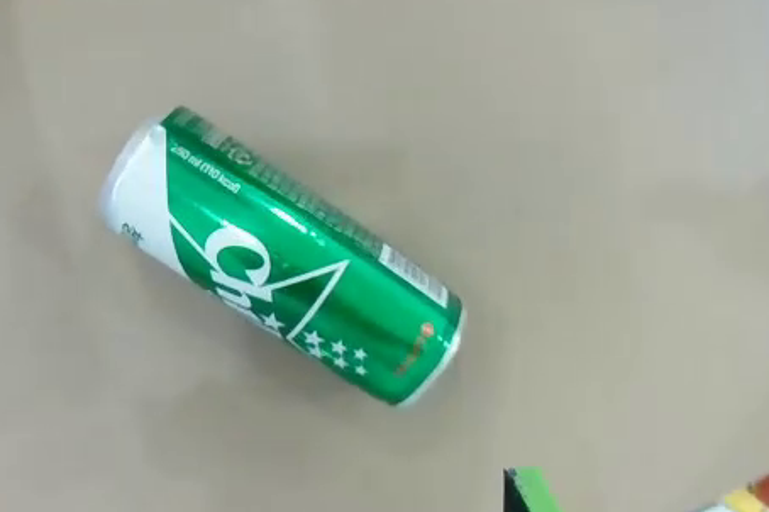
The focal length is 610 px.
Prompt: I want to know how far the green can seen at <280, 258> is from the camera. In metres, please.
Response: 0.204 metres

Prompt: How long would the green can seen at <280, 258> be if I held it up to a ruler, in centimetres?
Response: 13.8 centimetres

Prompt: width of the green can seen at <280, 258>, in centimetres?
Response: 5.1 centimetres

